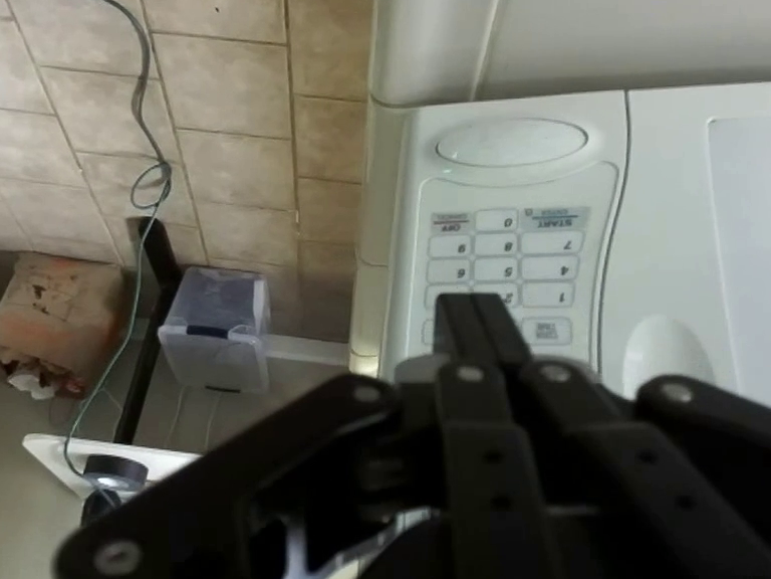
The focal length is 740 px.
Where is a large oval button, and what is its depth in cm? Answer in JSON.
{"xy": [505, 143], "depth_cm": 32.1}
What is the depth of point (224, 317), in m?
2.34
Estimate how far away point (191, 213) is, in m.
2.18
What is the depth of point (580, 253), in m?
0.29
